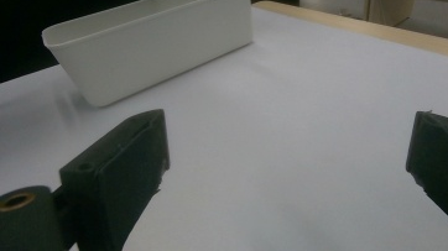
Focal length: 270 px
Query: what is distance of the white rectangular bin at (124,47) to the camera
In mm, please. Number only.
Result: 326
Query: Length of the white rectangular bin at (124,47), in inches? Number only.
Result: 9.9
